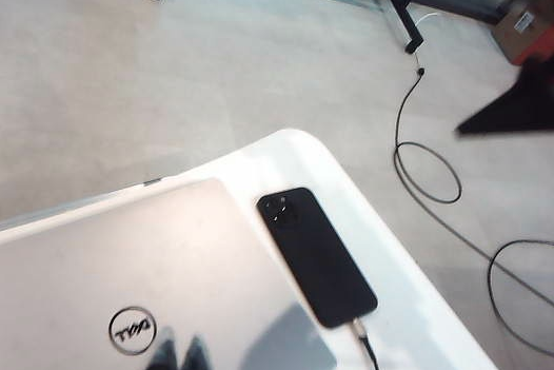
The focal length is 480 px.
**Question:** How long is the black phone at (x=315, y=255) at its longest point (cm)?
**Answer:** ~16 cm

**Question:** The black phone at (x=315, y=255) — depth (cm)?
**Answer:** ~53 cm

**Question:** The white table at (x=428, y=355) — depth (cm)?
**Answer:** ~52 cm

